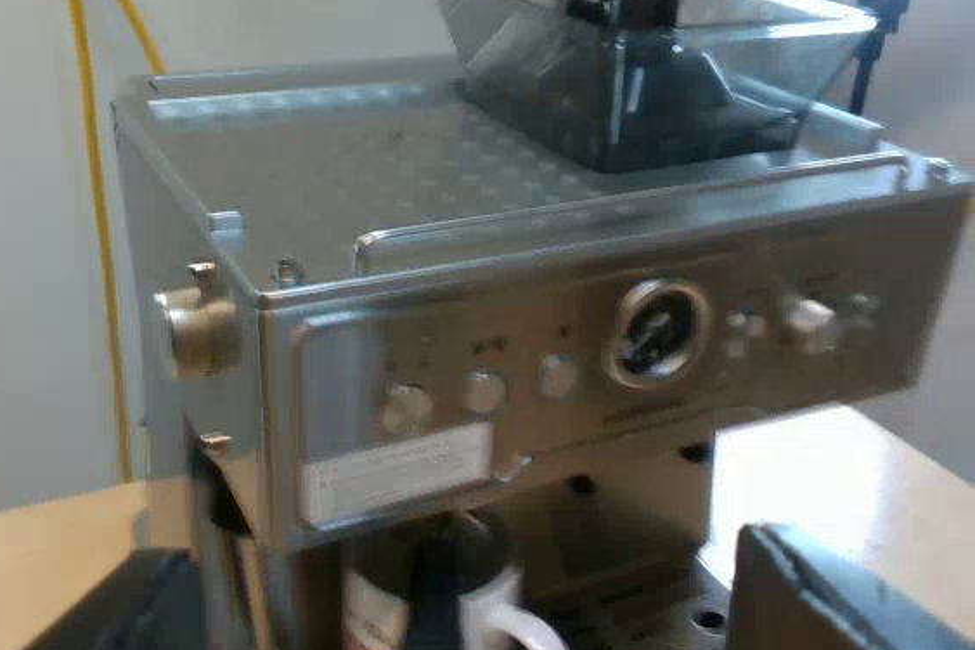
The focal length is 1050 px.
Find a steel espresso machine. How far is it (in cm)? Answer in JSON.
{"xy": [464, 300], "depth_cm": 34.0}
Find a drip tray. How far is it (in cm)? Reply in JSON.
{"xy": [641, 633], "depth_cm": 57.2}
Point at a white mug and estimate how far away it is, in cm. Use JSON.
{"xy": [376, 612], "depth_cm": 45.8}
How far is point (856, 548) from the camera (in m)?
0.734
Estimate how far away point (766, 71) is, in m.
0.425
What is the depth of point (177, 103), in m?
0.461
